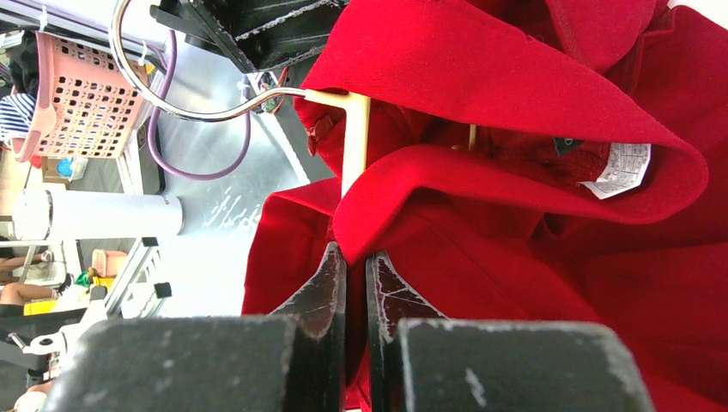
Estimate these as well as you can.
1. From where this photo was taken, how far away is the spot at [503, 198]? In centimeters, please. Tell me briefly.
In this image, the depth of the spot at [503, 198] is roughly 13.8 cm.
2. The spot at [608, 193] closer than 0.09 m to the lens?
no
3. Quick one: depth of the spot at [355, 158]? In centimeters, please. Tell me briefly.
The spot at [355, 158] sits 14.2 cm from the camera.
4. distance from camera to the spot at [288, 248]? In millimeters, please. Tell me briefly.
From where the picture was taken, the spot at [288, 248] is about 211 mm away.
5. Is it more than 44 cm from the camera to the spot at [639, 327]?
no
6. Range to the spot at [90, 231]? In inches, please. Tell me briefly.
The distance from the camera to the spot at [90, 231] is 21.1 in.
